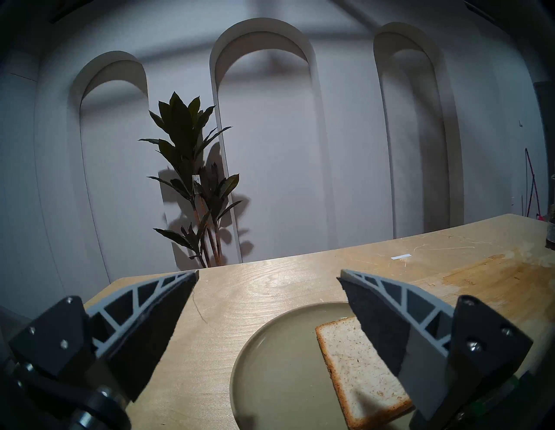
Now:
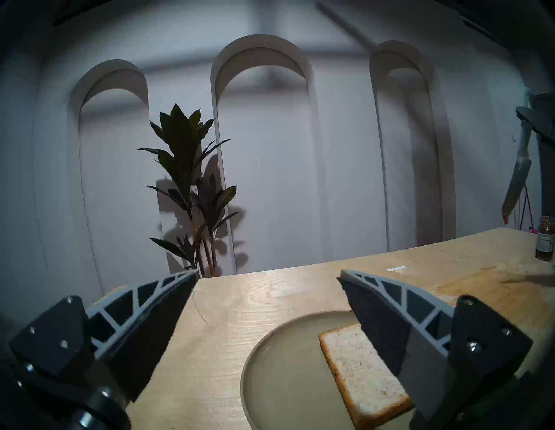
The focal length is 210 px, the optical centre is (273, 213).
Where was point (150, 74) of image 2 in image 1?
[148, 64]
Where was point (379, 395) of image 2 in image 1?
[375, 396]
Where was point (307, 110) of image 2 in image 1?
[310, 95]
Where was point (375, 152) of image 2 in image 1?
[381, 137]
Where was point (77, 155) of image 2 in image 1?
[79, 148]
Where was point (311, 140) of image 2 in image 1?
[315, 125]
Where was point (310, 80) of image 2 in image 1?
[313, 64]
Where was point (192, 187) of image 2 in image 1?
[194, 177]
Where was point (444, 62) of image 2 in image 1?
[449, 44]
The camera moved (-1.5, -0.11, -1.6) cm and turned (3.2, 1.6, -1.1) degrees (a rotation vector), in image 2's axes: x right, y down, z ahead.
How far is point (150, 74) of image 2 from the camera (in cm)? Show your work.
Match in image 1: (148, 64)
Lens distortion: too large to triangulate
Depth ≈ 142.9 cm
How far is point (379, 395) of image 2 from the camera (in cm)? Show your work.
Match in image 1: (375, 396)
Lens distortion: too large to triangulate
Depth ≈ 14.1 cm
